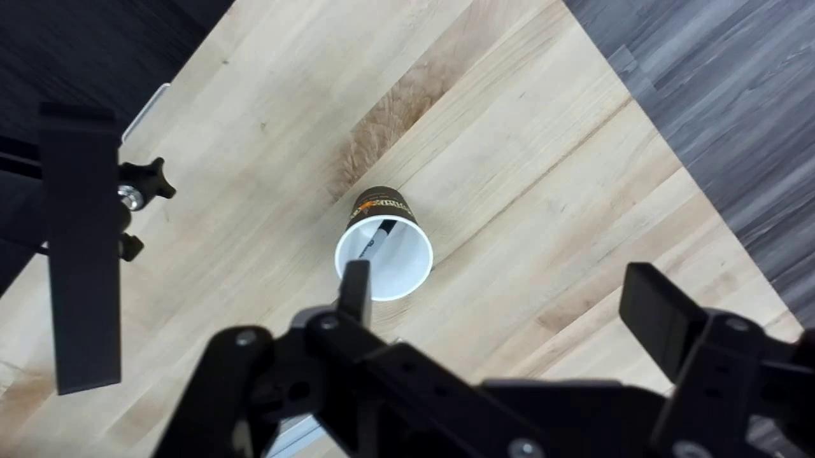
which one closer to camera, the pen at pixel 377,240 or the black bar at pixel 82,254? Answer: black bar
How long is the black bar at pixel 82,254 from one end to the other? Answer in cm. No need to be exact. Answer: 17
